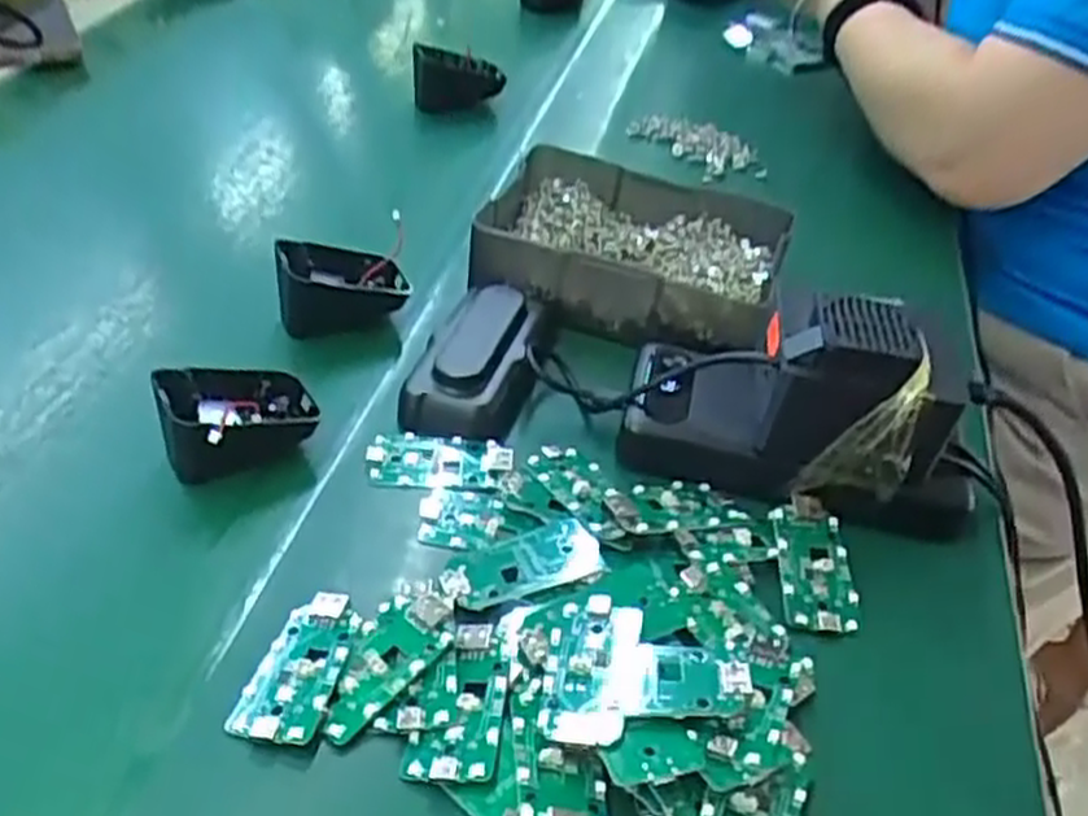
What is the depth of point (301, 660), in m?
0.347
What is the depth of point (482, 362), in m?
0.464
